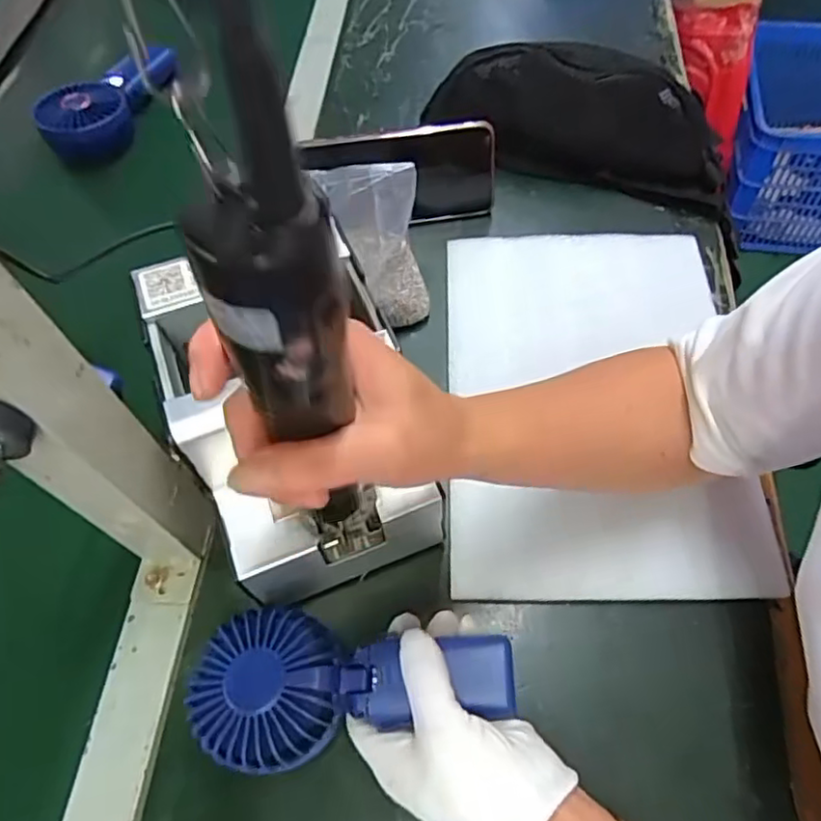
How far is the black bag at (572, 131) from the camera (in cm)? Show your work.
Edge pixels: (423, 108), (725, 180)
Physical size ≈ 30.4 cm
Size in pixels = sqrt((725 - 423)^2 + (180 - 108)^2) = 310 px
Focal length ≈ 630 px
Distance from the camera = focal length * physical size / size in pixels = 630 * 30.4 / 310 = 61.8 cm
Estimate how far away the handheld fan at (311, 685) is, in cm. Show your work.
Edge pixels: (185, 693), (515, 693)
Physical size ≈ 18.9 cm
Size in pixels = 515 - 185 = 330 px
Distance from the camera = focal length * physical size / size in pixels = 630 * 18.9 / 330 = 36.1 cm
